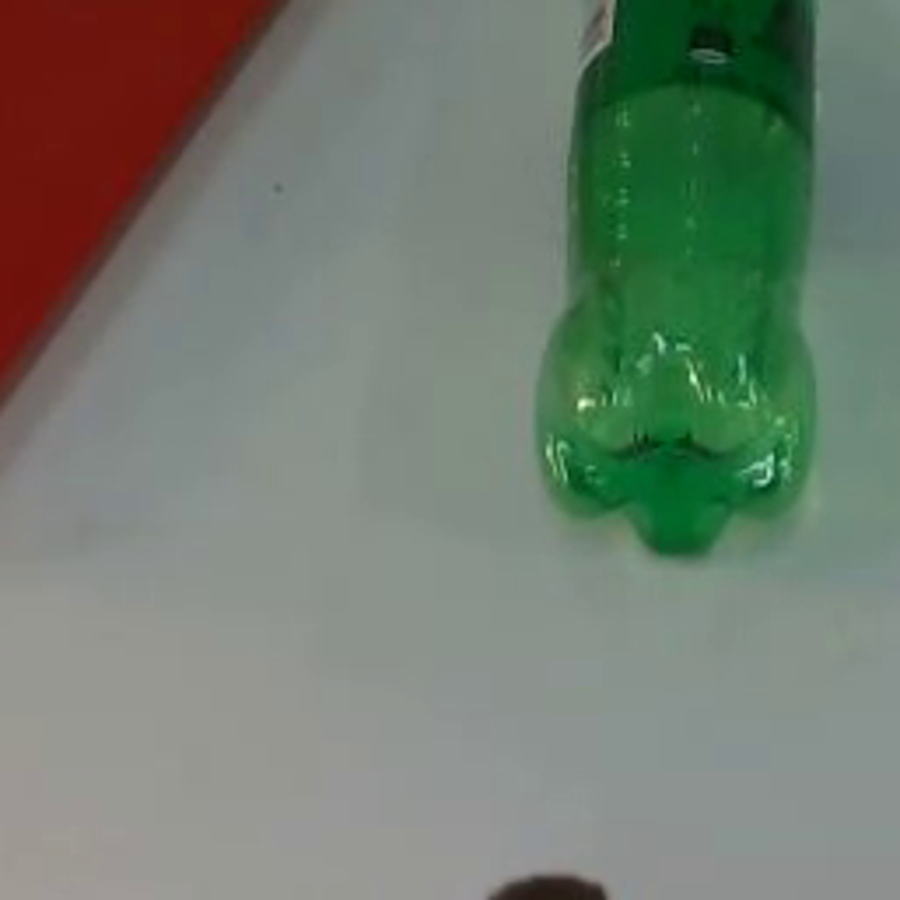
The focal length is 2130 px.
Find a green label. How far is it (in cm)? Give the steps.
Position in the image: (695, 8)
Edge pixels: (589, 17), (812, 38)
Size in pixels = sqrt((812 - 589)^2 + (38 - 17)^2) = 224 px
True size: about 5.5 cm
Distance from the camera = focal length * true size / size in pixels = 2130 * 5.5 / 224 = 52.3 cm
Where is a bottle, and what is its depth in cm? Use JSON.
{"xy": [681, 379], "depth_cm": 45.0}
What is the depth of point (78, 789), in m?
0.446
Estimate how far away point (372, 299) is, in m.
0.537
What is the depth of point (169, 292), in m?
0.540
